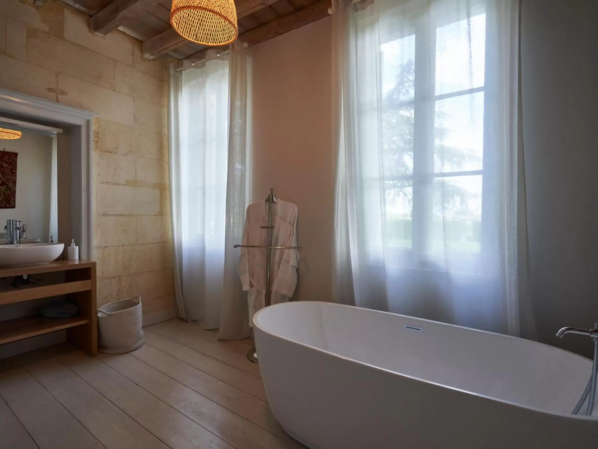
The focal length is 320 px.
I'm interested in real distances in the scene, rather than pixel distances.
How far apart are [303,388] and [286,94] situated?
2.24 metres

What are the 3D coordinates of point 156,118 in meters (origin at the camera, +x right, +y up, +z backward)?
(-1.45, 1.08, -3.20)

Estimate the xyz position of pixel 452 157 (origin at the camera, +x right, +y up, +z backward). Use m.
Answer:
(0.89, 0.39, -1.89)

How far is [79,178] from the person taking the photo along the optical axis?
103 inches

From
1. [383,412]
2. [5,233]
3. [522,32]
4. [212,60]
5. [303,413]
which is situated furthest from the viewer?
[212,60]

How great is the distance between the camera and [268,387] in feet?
5.23

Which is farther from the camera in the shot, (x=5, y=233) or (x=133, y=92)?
(x=133, y=92)

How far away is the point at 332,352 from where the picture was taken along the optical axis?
2.06 meters

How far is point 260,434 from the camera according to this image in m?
1.59

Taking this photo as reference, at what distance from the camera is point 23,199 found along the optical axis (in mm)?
2388

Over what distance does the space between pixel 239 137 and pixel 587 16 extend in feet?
7.41

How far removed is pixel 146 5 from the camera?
2.26m

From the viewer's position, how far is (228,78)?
278 cm

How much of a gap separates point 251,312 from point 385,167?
1557mm

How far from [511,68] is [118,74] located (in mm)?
3049

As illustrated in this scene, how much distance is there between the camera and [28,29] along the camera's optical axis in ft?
7.57

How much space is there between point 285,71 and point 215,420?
8.45ft

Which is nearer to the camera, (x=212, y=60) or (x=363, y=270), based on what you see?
(x=363, y=270)

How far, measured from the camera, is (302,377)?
1.43 meters

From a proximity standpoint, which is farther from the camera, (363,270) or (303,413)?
(363,270)

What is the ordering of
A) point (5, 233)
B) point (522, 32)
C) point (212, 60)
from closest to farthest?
point (522, 32)
point (5, 233)
point (212, 60)

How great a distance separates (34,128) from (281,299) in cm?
234

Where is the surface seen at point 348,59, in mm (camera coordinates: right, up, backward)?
(332, 1114, -2178)
